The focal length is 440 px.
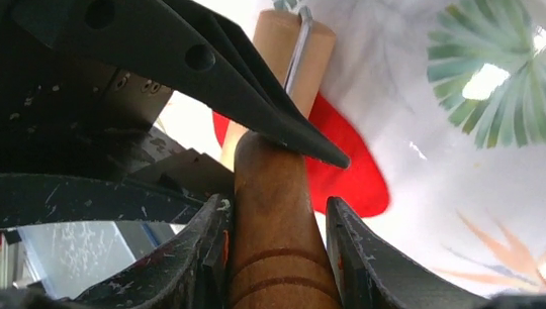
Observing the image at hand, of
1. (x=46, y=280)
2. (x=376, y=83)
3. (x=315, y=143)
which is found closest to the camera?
(x=315, y=143)

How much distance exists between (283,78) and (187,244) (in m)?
0.11

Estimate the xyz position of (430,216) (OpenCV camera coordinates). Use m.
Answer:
(0.080, 0.032, 0.219)

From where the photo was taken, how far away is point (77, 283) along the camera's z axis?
67.0 cm

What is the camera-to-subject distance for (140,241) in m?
0.48

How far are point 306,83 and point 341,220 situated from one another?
9.6 centimetres

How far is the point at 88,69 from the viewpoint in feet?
0.44

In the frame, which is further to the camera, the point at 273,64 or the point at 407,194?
the point at 407,194

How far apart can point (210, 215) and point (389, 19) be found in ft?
0.46

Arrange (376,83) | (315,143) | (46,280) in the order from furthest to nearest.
1. (46,280)
2. (376,83)
3. (315,143)

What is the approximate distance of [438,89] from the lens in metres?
0.20

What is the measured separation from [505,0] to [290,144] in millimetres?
106

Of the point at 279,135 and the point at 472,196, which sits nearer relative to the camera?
the point at 279,135

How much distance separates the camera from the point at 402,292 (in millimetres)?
72

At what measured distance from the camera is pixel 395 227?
235 mm

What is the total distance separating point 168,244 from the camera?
10.1cm

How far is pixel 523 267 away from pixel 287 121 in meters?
0.13

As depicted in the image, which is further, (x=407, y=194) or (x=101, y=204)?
(x=407, y=194)

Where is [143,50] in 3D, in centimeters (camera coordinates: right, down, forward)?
(-3.3, -2.7, 11.4)

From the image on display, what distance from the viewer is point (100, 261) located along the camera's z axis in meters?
0.58

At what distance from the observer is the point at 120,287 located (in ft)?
0.25

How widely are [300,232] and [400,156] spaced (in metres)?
0.12

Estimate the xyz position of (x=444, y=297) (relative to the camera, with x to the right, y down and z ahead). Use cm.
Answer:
(2.7, 2.3, 6.8)
